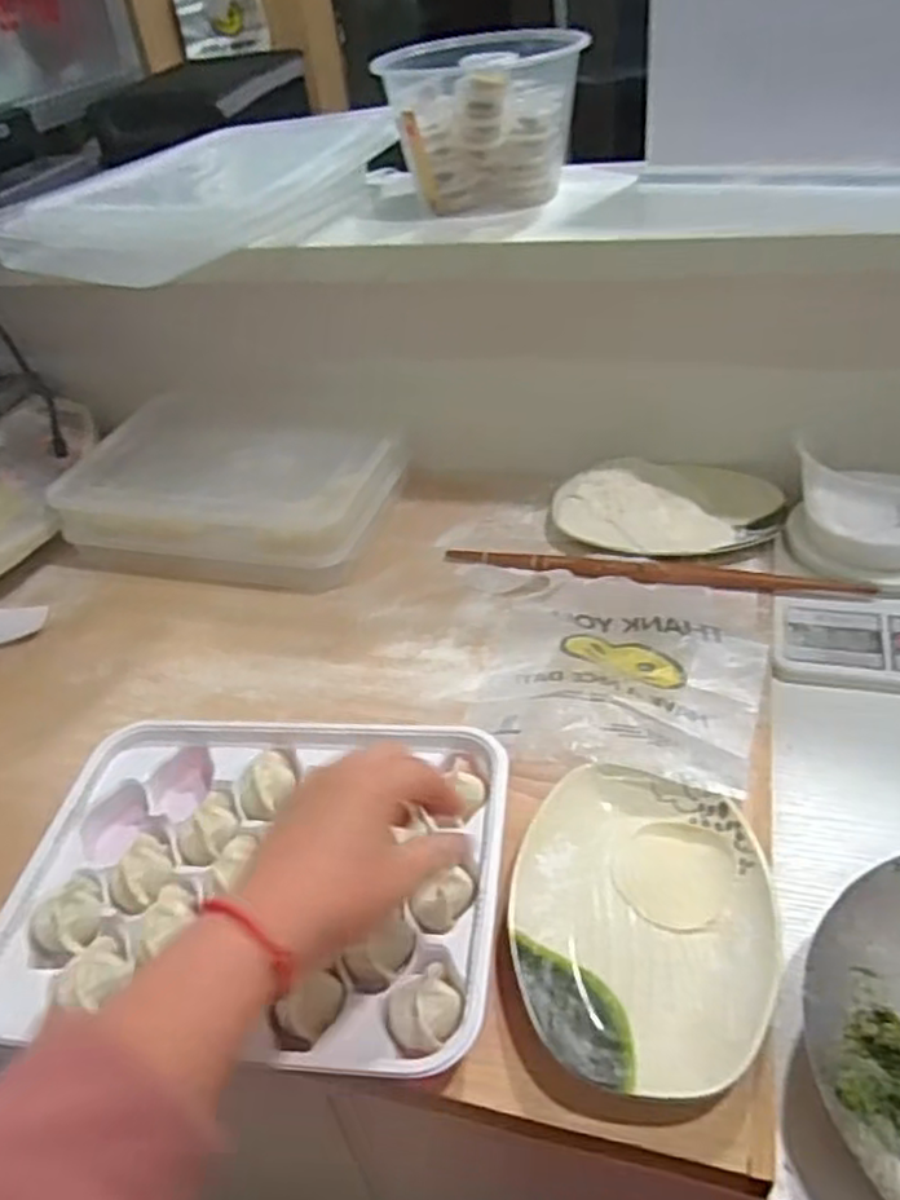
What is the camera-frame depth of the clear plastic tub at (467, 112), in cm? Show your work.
Edges: (369, 67), (578, 67)
Real span across the view: about 16.9 cm
Span in the image = 578 - 369 = 209 px
Focal length: about 870 px
Depth = focal length * real span / span in the image = 870 * 16.9 / 209 = 70.3 cm
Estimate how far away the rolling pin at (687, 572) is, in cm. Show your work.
Edges: (444, 553), (879, 591)
Real span across the view: about 36.5 cm
Span in the image = sqrt((879 - 444)^2 + (591 - 553)^2) = 437 px
Depth = focal length * real span / span in the image = 870 * 36.5 / 437 = 72.7 cm
